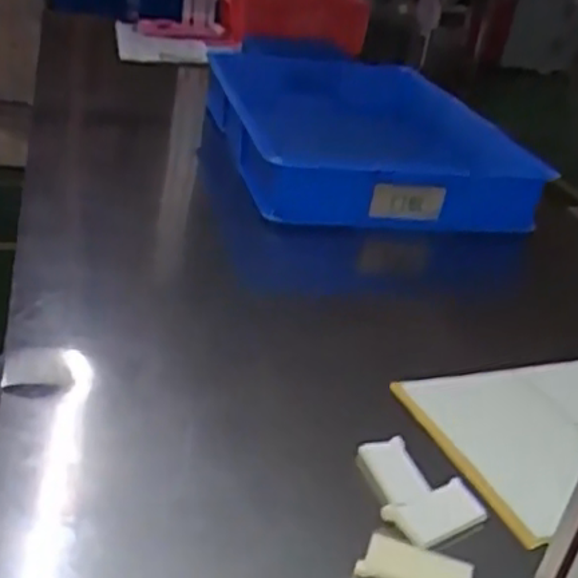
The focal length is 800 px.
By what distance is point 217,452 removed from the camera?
0.608 m

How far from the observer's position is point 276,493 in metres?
0.564

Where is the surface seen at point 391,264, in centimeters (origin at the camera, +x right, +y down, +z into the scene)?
(13.5, -3.2, 109.1)

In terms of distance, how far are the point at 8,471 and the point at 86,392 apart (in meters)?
0.105

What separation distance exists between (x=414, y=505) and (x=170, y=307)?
809 mm

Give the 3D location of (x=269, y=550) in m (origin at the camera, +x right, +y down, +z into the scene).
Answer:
(-0.013, 0.171, 0.511)

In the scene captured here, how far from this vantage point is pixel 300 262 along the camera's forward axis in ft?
3.671

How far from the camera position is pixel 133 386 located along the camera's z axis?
675 millimetres

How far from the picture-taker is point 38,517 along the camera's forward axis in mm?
525

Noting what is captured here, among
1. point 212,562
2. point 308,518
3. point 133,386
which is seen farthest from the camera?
point 133,386

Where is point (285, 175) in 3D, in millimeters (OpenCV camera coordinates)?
(-6, -142, 1032)

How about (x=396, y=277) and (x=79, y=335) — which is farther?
(x=396, y=277)

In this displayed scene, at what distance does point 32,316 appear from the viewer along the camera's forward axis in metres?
0.744

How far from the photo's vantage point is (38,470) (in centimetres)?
56.5

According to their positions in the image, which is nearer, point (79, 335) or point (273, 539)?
point (273, 539)

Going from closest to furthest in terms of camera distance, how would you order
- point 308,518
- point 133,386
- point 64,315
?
point 308,518
point 133,386
point 64,315

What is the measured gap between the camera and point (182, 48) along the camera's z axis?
1.734 metres

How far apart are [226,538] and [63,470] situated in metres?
0.140

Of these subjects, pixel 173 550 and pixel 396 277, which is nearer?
pixel 173 550

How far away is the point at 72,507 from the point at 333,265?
635 mm

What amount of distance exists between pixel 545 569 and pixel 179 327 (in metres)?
0.876

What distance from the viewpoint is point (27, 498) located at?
540mm

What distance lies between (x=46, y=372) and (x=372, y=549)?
1.002ft
